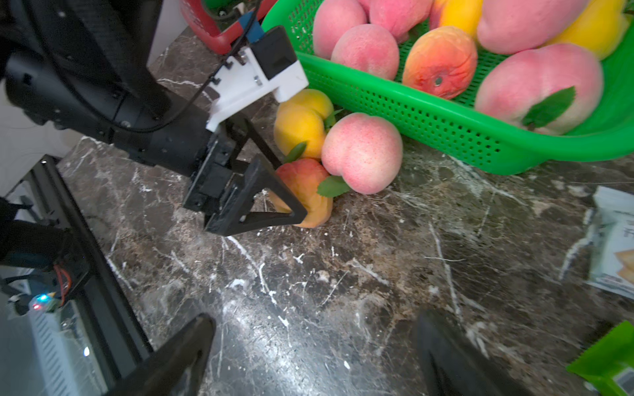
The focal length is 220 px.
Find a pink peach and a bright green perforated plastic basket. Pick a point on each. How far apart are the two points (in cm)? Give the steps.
Pink peach: pixel (362, 151), depth ~ 20.4 cm
Bright green perforated plastic basket: pixel (498, 147), depth ~ 18.6 cm
Gap across the image ~ 11.1 cm
Depth gap = 20.4 - 18.6 = 1.8 cm
Straight-line distance = sqrt(gap across the image**2 + depth gap**2) = sqrt(11.1**2 + 1.8**2) = 11.2 cm
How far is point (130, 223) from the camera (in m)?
0.36
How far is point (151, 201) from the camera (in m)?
0.37
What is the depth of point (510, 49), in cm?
20.1
